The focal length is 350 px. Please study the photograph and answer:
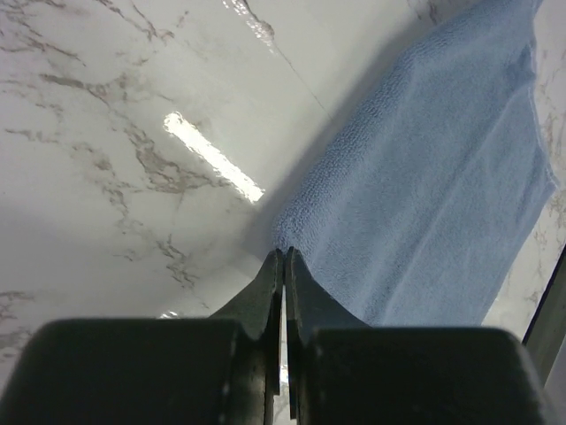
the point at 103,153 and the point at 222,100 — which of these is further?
the point at 222,100

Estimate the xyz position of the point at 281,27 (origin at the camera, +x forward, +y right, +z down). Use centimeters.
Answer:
(14.7, -0.3, -7.9)

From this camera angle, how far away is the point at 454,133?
21.9cm

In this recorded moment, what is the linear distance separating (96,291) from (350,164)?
12.3 cm

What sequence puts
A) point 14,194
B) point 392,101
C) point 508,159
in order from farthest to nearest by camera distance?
1. point 508,159
2. point 392,101
3. point 14,194

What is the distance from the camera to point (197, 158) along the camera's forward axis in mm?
136

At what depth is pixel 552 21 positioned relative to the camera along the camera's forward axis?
0.293 m

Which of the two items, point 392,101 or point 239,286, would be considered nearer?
point 239,286

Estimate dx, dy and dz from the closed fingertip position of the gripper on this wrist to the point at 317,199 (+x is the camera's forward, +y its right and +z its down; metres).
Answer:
(0.015, 0.016, -0.025)

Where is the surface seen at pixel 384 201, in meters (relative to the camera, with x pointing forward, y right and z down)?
(0.193, 0.054, -0.007)

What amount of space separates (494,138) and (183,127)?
0.223m

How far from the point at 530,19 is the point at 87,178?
295 mm

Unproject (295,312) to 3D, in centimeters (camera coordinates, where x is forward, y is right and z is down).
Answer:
(8.3, 0.2, 2.4)

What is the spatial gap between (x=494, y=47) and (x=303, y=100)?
0.154 m

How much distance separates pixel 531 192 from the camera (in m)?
0.296

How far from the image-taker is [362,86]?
0.179m

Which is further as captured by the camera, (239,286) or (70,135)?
(239,286)

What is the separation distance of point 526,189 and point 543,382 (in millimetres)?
316

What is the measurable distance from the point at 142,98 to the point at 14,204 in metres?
0.052

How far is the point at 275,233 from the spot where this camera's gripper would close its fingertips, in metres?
0.014

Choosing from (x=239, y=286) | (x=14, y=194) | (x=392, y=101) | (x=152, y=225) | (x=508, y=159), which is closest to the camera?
(x=14, y=194)

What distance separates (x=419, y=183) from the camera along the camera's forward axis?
20.8 cm

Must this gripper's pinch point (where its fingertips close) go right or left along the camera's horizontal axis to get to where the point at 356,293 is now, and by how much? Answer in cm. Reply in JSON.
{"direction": "right", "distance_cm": 4.0}

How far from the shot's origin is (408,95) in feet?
0.614

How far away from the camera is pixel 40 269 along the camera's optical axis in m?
0.112

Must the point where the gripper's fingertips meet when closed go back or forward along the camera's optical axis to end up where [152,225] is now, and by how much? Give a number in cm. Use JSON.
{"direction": "back", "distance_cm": 1.9}

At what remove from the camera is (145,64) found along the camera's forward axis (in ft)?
0.391
